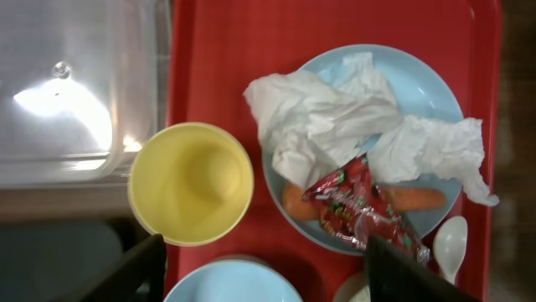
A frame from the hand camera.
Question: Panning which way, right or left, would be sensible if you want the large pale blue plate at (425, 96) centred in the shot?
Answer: right

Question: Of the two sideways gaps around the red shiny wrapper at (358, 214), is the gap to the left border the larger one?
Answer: yes

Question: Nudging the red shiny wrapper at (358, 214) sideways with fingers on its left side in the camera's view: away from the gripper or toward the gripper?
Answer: away from the gripper

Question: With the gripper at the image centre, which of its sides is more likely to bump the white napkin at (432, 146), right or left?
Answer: right

